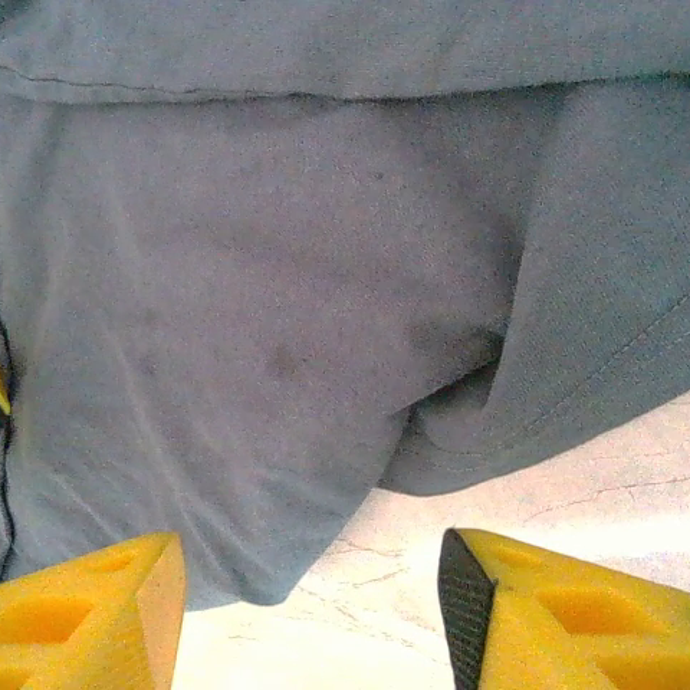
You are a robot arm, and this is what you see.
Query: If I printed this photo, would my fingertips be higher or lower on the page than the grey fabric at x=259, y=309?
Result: lower
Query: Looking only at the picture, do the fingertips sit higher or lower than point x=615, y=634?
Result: higher
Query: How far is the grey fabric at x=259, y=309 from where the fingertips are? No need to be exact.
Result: ~10 cm
